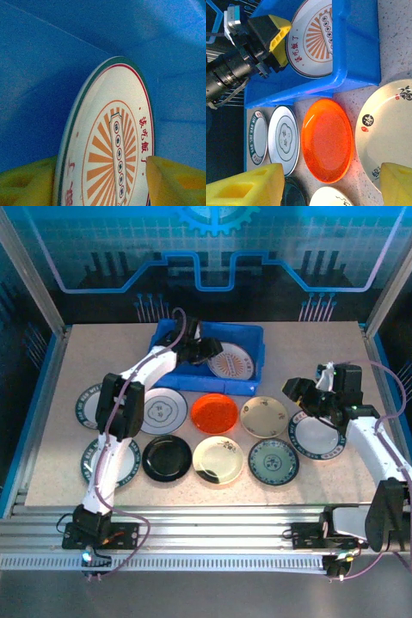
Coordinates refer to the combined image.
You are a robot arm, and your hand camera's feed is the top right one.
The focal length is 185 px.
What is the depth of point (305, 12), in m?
0.370
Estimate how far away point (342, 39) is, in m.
0.207
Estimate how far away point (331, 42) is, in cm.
33.0
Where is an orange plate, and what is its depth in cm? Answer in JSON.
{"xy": [327, 139], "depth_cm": 35.2}
